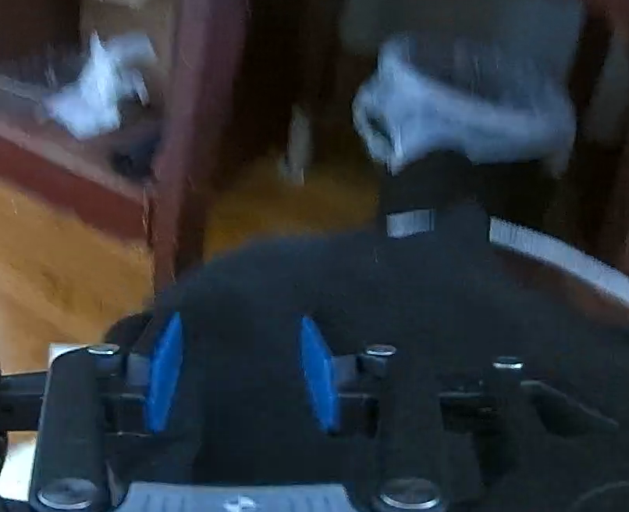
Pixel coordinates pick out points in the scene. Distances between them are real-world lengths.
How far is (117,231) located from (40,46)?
35.4cm

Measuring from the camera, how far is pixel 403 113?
2.102 feet

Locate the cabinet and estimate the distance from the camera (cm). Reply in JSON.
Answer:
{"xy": [199, 19], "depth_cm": 38.3}

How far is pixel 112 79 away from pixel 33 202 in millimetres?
208

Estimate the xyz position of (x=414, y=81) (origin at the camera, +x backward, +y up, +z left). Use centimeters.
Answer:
(-61.9, 18.8, -11.2)

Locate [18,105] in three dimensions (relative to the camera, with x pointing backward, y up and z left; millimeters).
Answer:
(-729, 210, 412)

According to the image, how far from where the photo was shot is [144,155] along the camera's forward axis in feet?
2.235

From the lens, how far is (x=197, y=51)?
39.7cm

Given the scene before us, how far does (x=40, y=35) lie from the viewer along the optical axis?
2.576ft

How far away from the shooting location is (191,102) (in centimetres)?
41.9

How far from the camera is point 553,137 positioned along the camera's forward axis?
1.973ft

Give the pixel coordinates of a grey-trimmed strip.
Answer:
[417, 206]

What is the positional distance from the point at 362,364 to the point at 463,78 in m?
0.733

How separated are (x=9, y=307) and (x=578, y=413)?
2.042 ft

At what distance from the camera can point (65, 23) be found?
0.816 meters

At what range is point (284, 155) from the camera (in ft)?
2.993
